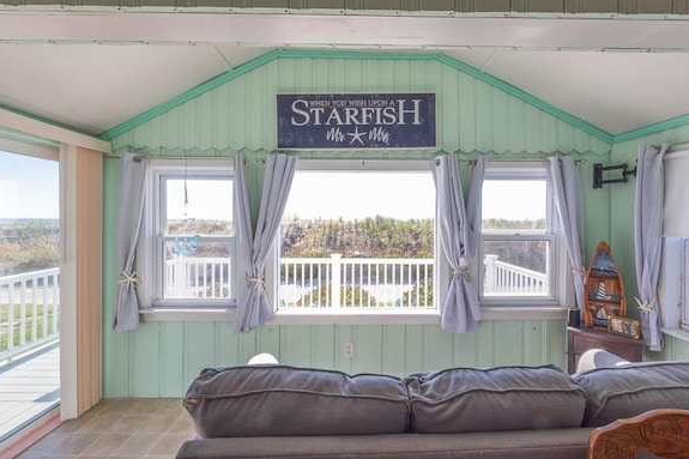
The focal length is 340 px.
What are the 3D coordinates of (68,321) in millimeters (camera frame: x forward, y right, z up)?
(2650, -2055, -689)

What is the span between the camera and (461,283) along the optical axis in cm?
277

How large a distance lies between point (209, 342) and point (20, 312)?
4.68 ft

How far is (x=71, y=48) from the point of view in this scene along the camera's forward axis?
199 centimetres

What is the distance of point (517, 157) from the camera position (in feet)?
9.22

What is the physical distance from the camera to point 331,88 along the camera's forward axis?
9.26ft

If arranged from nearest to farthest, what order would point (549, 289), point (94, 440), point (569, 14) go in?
point (569, 14)
point (94, 440)
point (549, 289)

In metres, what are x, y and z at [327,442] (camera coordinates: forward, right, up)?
(0.96, -0.04, -0.60)

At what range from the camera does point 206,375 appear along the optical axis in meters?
1.13

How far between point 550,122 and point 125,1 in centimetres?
298

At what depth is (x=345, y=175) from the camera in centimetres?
298

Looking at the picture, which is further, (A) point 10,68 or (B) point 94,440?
(B) point 94,440

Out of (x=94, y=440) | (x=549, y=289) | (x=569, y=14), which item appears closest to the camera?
(x=569, y=14)

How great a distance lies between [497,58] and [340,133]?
1325 mm

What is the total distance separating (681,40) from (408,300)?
240 cm

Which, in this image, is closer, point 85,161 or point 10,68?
point 10,68

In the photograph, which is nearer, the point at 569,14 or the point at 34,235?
the point at 569,14

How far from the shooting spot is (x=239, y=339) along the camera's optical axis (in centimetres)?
291

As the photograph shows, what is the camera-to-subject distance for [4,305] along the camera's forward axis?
8.54ft

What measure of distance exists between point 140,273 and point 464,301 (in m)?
2.73

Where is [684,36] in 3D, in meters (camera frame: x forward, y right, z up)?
(1.05, 1.12, 0.64)

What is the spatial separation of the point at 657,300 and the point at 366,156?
2459 millimetres

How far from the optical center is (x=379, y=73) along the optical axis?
9.22 ft
